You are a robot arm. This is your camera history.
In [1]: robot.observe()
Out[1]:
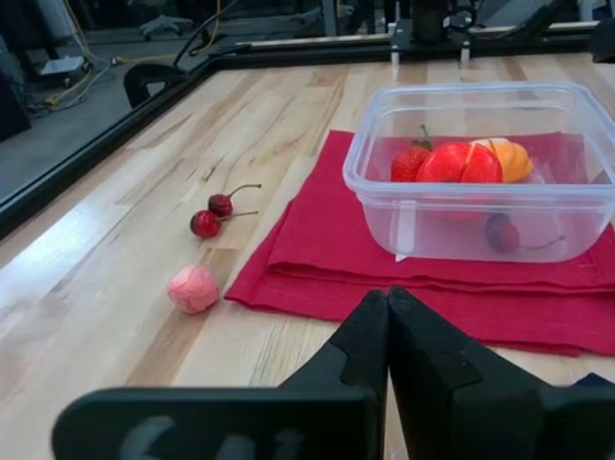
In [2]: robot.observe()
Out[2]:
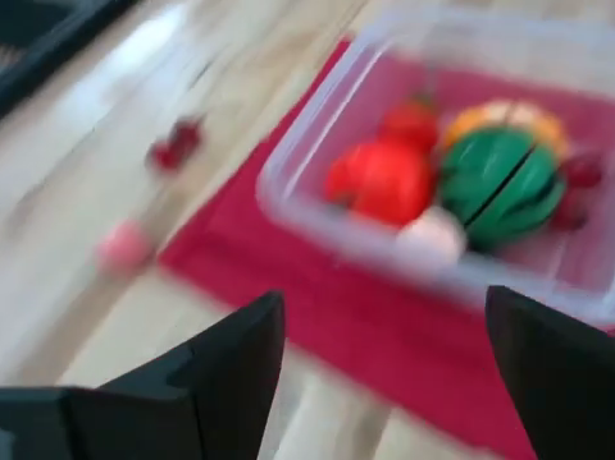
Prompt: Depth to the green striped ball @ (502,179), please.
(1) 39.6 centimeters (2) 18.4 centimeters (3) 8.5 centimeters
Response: (2)

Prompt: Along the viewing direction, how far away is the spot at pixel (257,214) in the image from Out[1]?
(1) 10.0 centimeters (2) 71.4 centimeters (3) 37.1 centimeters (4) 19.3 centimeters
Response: (3)

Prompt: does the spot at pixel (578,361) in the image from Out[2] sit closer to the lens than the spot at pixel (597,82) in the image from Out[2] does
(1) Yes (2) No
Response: (1)

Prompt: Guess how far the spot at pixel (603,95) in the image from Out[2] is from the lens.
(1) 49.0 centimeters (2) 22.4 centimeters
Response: (2)

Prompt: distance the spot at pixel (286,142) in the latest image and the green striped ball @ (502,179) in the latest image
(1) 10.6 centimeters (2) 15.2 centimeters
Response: (1)

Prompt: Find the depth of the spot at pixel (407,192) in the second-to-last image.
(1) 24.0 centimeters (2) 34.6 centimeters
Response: (1)

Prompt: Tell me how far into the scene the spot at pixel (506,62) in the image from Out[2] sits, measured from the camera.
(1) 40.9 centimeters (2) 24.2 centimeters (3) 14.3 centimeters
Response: (2)

